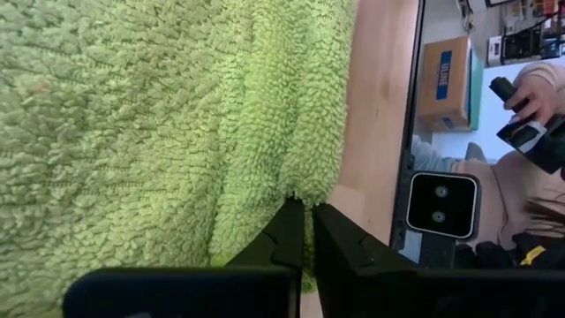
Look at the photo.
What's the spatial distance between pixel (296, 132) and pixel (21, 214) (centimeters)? 8.0 cm.
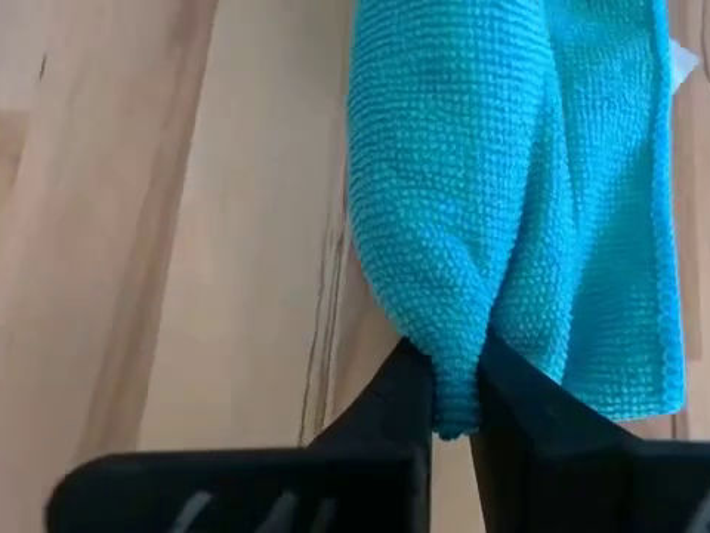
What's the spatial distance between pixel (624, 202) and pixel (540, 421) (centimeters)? 8.0 cm.
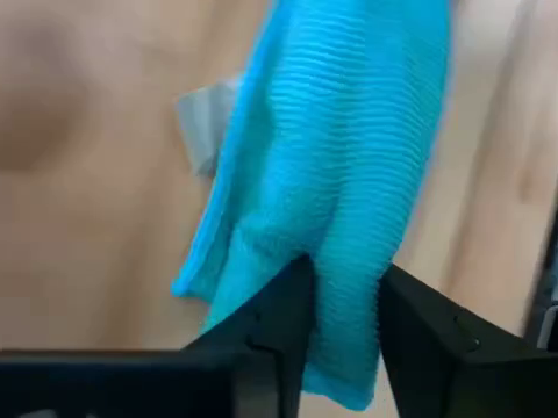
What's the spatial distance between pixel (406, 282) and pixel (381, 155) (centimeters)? 3.2 cm.
